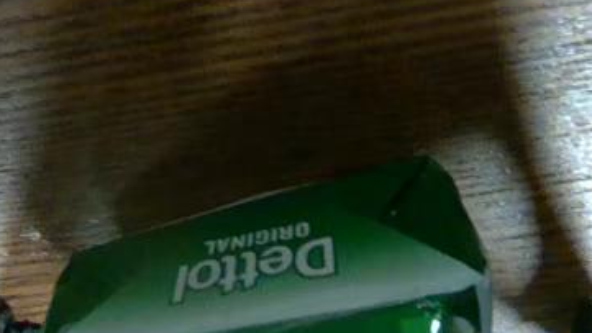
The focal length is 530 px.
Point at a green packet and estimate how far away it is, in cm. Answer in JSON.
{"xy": [276, 319], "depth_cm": 6.0}
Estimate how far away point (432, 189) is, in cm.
7.0
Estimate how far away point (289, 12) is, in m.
0.07
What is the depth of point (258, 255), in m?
0.07
